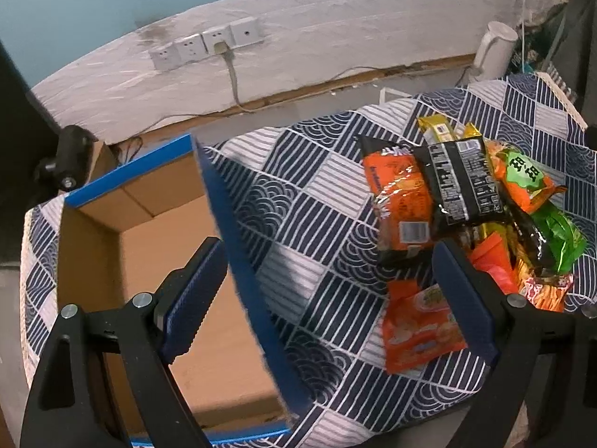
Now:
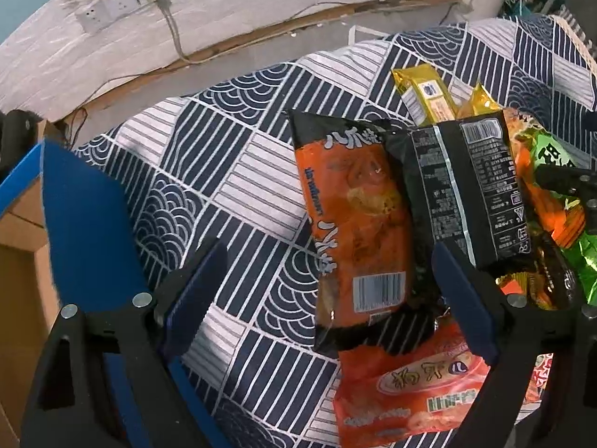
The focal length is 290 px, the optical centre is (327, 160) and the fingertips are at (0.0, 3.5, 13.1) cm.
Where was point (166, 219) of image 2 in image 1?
[267, 204]
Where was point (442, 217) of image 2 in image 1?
[447, 188]
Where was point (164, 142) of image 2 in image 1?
[264, 154]
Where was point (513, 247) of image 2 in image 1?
[490, 206]
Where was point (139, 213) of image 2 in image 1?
[241, 201]
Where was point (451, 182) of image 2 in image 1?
[451, 171]
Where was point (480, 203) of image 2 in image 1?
[468, 181]
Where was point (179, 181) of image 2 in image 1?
[280, 178]
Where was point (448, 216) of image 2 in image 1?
[450, 188]
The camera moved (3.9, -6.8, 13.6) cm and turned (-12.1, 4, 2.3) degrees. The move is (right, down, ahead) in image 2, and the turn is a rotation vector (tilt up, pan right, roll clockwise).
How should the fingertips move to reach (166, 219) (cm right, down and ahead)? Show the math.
In image 1: (267, 204)
Lens distortion: too large to triangulate
Estimated depth ≈ 21.9 cm
Right of the camera ≈ -14.0 cm
Down from the camera ≈ 5.1 cm
Offset = (right, down, depth) - fingertips = (-14.0, 5.1, 21.9) - (0.0, 3.5, 13.1) = (-14.0, 1.6, 8.8) cm
Is that point where the fingertips would close? no
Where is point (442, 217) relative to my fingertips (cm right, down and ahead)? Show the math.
In image 1: (447, 188)
Lens distortion: small
With the camera's turn undone = (447, 188) rotated by (12.1, -4, -2.3) degrees = (424, 122)
Disparity in y = 122 - 217 = -95 px
Pixels from centre = 122 - 160 = -38 px
Depth = (focal length · move down - pixels from centre · move ahead) / disparity = (290 · (-6.8) - (-38) · 13.6) / (-95) = (-1972 - (-516.8)) / (-95) = -1455.2 / (-95) = 15.3 cm
Right of the camera ≈ 6.5 cm
Down from the camera ≈ 3.2 cm
Offset = (right, down, depth) - fingertips = (6.5, 3.2, 15.3) - (0.0, 3.5, 13.1) = (6.5, -0.3, 2.2) cm
Is that point where the fingertips would close? no
